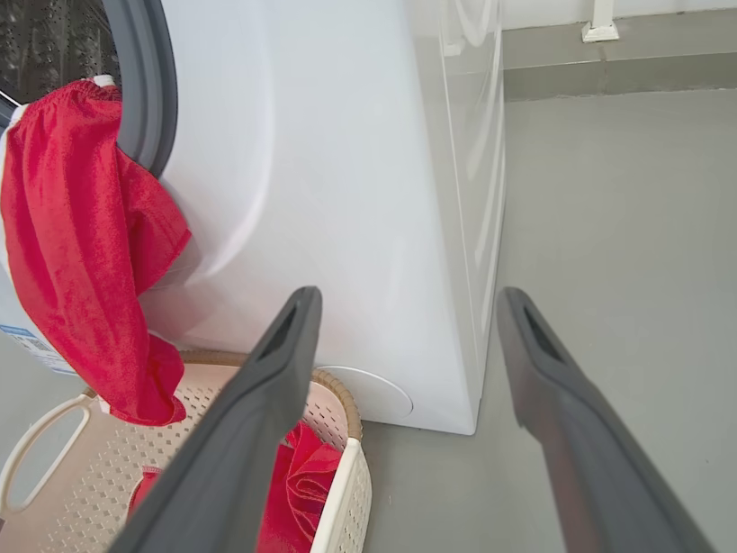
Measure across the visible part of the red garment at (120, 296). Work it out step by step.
Physical span ≈ 26.4 cm
Edge pixels: (25, 106), (181, 419)
Apparent span = √((181 - 25)² + (419 - 106)²) = 350 px
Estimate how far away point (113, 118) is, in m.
0.29
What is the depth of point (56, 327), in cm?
32.0
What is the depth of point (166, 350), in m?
0.38
